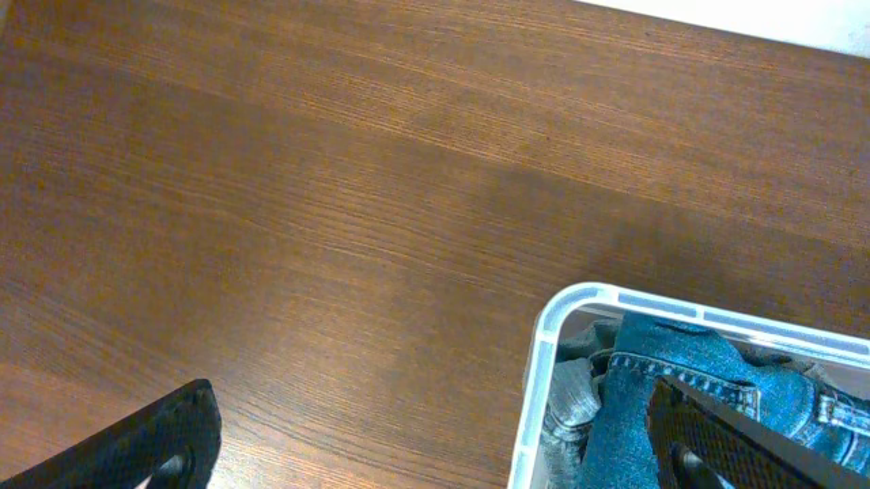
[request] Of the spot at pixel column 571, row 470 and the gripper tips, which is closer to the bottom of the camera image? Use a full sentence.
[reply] The spot at pixel column 571, row 470 is nearer the bottom of the camera image than the gripper tips.
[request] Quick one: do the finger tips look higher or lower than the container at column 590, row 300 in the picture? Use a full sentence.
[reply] In the picture, the finger tips appear lower than the container at column 590, row 300.
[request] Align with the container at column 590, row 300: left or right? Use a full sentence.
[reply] Horizontally, the container at column 590, row 300 is offset from the gripper to the right.
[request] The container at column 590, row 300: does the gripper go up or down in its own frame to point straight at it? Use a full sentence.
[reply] For pointing at the container at column 590, row 300, the required vertical shift in the tool frame is down.
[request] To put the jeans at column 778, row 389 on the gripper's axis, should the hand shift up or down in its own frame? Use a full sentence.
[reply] To aim directly at the jeans at column 778, row 389, the end effector must shift, in its own frame, down.
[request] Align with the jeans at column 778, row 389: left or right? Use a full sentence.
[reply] Horizontally, the jeans at column 778, row 389 is offset from the gripper to the right.
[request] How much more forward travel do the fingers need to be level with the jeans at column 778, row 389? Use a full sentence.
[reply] Projected onto the approach axis, the distance from the fingertips to the jeans at column 778, row 389 comes to 100 mm.
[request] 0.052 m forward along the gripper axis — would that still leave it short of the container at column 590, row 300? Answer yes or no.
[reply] yes
